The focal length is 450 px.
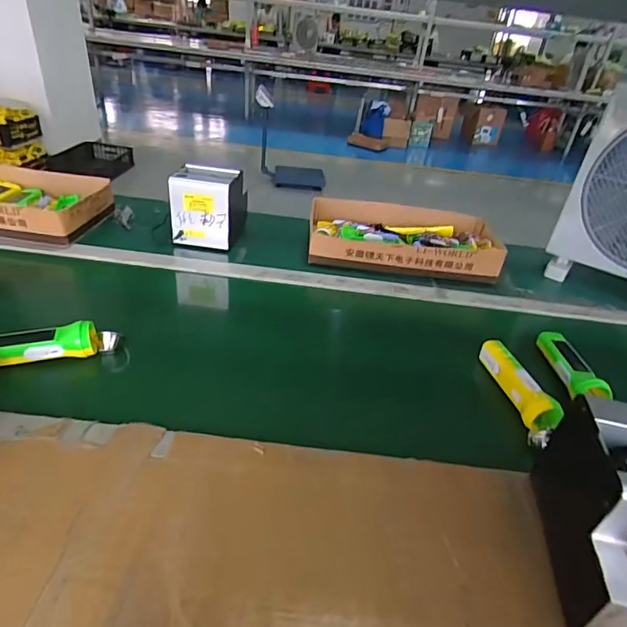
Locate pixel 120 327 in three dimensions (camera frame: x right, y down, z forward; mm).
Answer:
(-439, 32, 1015)

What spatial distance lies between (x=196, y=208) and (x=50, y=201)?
0.37 metres

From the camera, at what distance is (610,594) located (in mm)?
365

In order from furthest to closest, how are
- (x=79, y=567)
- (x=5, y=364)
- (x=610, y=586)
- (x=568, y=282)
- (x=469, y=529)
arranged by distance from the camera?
(x=568, y=282)
(x=5, y=364)
(x=469, y=529)
(x=79, y=567)
(x=610, y=586)

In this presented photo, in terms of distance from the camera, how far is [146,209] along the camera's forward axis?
108.1 cm

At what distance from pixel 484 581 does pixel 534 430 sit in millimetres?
229

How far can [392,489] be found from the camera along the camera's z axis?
50.1 cm

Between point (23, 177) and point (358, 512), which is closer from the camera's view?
point (358, 512)

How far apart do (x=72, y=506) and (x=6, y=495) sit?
0.07 meters

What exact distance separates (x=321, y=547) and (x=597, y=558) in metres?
0.25

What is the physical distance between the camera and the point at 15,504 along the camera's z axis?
1.486 feet

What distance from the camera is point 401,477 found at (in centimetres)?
51.2

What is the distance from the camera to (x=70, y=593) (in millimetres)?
396

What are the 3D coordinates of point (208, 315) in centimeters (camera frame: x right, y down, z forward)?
(-24.9, 0.5, 105.2)

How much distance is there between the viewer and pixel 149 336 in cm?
103.0

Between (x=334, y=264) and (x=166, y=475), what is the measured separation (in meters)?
0.57

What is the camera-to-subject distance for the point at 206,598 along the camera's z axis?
0.40m

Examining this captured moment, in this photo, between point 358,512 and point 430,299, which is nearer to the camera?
point 358,512

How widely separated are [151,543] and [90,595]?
0.06 metres

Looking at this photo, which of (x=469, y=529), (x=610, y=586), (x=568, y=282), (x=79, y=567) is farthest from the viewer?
(x=568, y=282)

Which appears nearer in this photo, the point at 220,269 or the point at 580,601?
the point at 580,601

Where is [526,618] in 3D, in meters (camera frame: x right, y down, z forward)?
(0.199, 0.285, 0.416)

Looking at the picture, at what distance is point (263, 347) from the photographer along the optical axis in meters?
1.05
